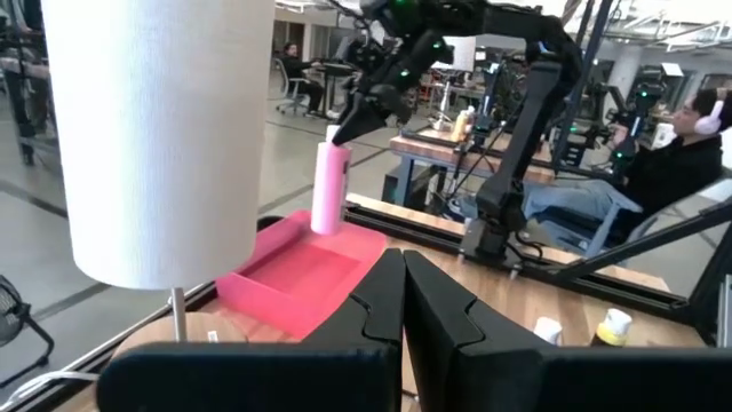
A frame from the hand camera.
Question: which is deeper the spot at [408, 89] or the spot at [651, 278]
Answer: The spot at [651, 278].

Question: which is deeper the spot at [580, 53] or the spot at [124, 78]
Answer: The spot at [580, 53].

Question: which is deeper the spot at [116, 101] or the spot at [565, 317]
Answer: The spot at [565, 317].

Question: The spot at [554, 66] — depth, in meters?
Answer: Approximately 0.637 metres.

